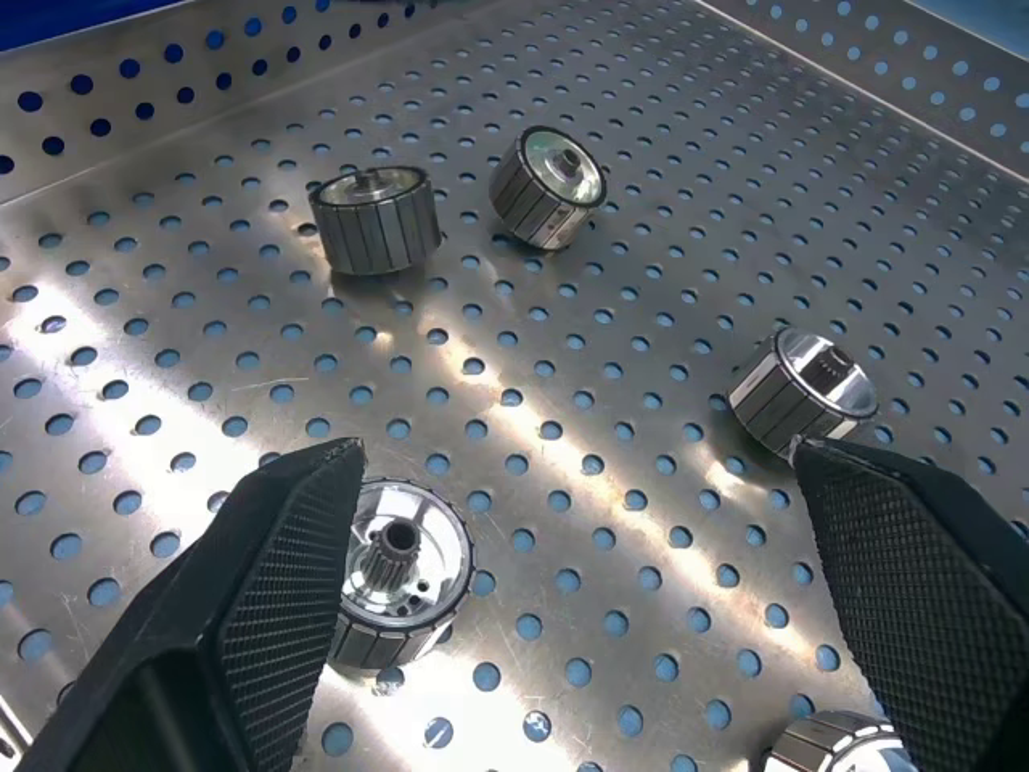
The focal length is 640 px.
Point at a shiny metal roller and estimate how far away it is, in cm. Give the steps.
Location: (801, 386)
Opposite edges: (747, 427), (848, 357)
Apparent span = sqrt((848 - 747)^2 + (427 - 357)^2) = 123 px
Physical span: about 3.7 cm
Depth = focal length * physical span / apparent span = 640 * 3.7 / 123 = 19.3 cm
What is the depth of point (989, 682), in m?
0.061
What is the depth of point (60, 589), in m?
0.144
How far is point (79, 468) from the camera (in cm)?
16.1
